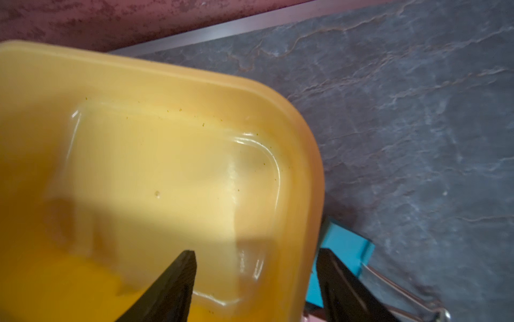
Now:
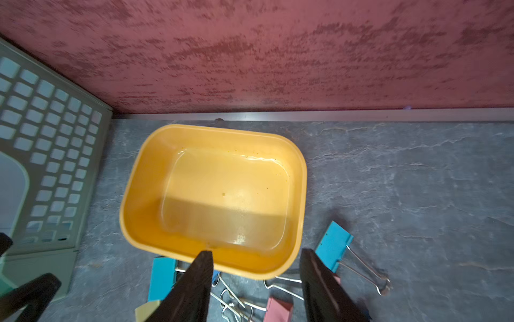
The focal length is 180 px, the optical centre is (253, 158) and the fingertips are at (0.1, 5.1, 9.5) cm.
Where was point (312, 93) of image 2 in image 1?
out of view
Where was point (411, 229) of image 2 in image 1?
[483, 206]
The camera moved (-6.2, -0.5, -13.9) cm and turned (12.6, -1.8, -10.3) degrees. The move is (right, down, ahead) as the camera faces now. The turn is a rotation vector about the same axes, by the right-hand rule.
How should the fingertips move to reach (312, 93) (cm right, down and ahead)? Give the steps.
In image 1: out of view, so can't triangulate
Estimated depth ≈ 29.0 cm
Right of the camera ≈ 9.5 cm
Down from the camera ≈ -9.7 cm
From the fingertips = (right, down, depth) - fingertips = (9.5, -9.7, 29.0) - (0.1, 5.1, 9.5) = (9.4, -14.8, 19.5) cm
Between the fingers? no
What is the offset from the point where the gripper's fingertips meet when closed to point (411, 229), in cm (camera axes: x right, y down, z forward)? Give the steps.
In image 1: (483, 206)
Lens distortion: small
Without the rotation = (483, 206) rotated by (-12.6, 1.8, 10.3) degrees = (510, 305)
Disparity in x = 510 - 411 = 99 px
Pixels from centre = 510 - 253 = 257 px
Depth = (focal length · move right - pixels from centre · move ahead) / disparity = (180 · (-6.2) - 257 · (-13.9)) / 99 = (-1116 - (-3572.3)) / 99 = 2456.3 / 99 = 24.8 cm
Right of the camera ≈ 21.8 cm
Down from the camera ≈ 9.1 cm
From the fingertips = (right, down, depth) - fingertips = (21.8, 9.1, 24.8) - (0.1, 5.1, 9.5) = (21.7, 4.0, 15.3) cm
Between the fingers? no
